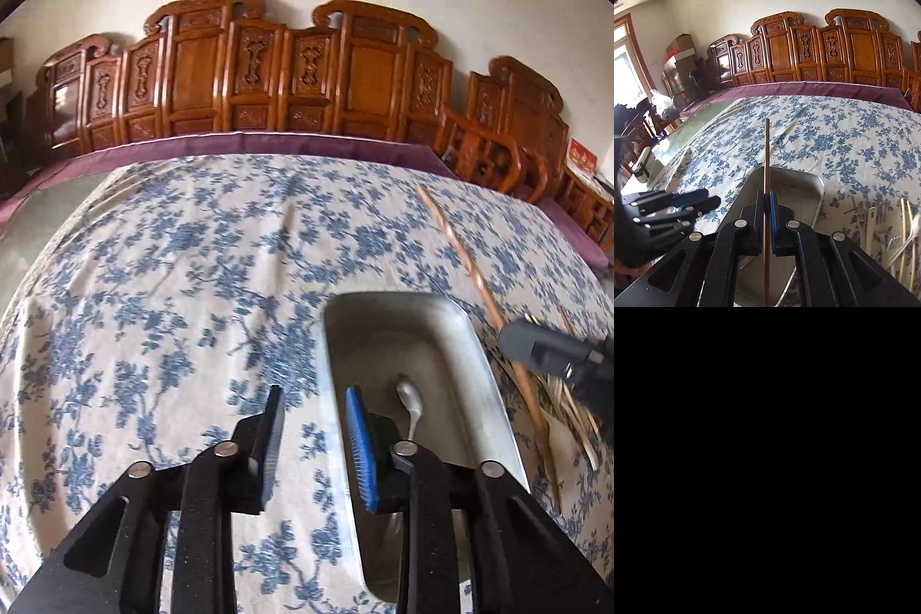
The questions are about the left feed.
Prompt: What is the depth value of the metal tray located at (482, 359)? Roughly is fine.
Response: around 19 centimetres

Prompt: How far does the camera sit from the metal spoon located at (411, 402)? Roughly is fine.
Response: around 22 centimetres

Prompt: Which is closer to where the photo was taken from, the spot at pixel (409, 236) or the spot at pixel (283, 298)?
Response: the spot at pixel (283, 298)

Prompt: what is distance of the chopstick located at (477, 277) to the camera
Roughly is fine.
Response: around 33 centimetres

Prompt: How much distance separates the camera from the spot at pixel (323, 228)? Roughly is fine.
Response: around 36 centimetres

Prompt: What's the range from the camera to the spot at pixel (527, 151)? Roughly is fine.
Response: around 62 centimetres

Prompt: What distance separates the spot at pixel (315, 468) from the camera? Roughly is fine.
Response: around 18 centimetres

